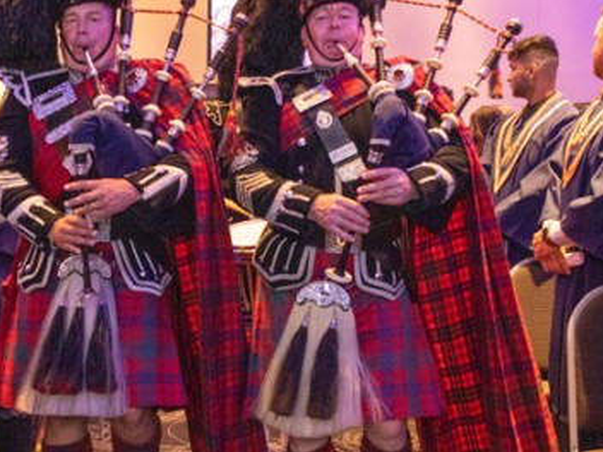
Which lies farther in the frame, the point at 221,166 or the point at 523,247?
the point at 523,247

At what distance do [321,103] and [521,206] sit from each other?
5.58 feet

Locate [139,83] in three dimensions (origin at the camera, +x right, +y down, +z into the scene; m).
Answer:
(-0.45, -0.40, 2.83)

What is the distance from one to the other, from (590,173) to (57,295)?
66.8 inches

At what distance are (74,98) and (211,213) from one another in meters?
0.50

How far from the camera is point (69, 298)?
2.73 metres

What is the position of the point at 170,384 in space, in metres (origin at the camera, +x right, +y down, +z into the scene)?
(-0.36, 0.44, 2.81)

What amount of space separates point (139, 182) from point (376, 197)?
24.1 inches

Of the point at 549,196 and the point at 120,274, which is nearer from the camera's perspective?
the point at 120,274

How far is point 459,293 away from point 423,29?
868 cm

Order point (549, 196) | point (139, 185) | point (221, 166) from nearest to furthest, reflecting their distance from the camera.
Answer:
point (139, 185) → point (221, 166) → point (549, 196)

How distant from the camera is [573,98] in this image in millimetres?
11339

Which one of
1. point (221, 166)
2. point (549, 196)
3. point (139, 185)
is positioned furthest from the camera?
point (549, 196)

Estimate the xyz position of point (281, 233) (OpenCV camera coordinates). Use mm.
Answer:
(-55, 21, 2780)

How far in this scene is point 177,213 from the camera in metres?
2.75

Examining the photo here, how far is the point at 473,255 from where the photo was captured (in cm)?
286

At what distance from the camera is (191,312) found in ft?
9.52

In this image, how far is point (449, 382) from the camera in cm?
290

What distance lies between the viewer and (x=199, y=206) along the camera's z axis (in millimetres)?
2739

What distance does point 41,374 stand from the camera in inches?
106

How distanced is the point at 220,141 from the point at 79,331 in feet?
2.64

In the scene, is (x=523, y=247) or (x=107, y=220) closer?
(x=107, y=220)

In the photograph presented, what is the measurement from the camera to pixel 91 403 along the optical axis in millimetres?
2693
